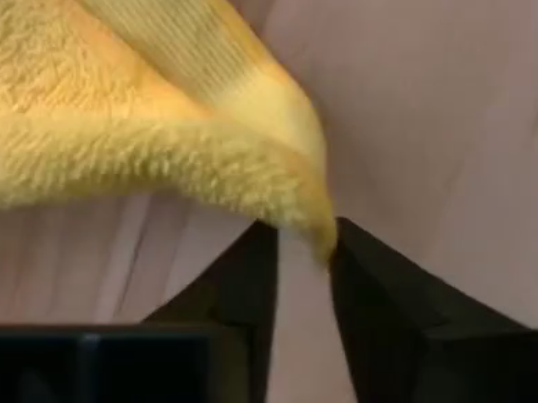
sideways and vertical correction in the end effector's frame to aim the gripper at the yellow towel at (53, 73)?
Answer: Left by 6.4cm, up by 3.8cm.
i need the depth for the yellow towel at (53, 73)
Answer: Approximately 11.1cm.
